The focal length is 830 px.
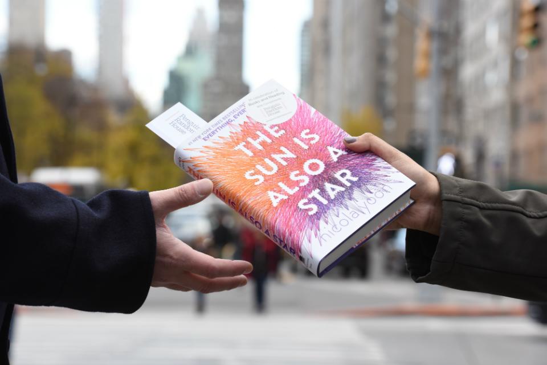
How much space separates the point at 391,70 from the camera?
74562 mm

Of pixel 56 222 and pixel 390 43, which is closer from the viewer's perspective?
pixel 56 222

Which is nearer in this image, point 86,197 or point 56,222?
point 56,222

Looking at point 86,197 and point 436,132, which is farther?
point 86,197

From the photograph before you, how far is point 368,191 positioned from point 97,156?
204 ft

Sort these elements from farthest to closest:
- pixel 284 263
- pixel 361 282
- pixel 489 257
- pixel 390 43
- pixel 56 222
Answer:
pixel 390 43 → pixel 284 263 → pixel 361 282 → pixel 489 257 → pixel 56 222

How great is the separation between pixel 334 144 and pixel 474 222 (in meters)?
0.42

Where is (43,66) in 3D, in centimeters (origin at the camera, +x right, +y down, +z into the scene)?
(-1002, -506, 3631)

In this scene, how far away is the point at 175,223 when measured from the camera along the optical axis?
102 feet

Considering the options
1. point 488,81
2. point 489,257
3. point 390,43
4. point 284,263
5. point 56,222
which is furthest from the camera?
point 390,43

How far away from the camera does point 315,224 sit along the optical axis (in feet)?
6.40

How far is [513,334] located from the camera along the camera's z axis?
1402 cm

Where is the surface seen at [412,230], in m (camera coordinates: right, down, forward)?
(0.39, 0.13, 2.33)

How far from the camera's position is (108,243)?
71.9 inches

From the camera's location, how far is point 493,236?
2.17 metres

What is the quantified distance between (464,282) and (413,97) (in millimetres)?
69270

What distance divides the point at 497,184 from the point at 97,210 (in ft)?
126

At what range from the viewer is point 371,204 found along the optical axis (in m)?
1.99

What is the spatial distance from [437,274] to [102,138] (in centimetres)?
6414

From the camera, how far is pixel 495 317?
55.1 ft

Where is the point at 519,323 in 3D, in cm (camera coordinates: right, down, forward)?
(467, 268, 1581)

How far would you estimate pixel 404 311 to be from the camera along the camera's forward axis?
55.6 ft

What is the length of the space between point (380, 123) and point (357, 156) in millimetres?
66777
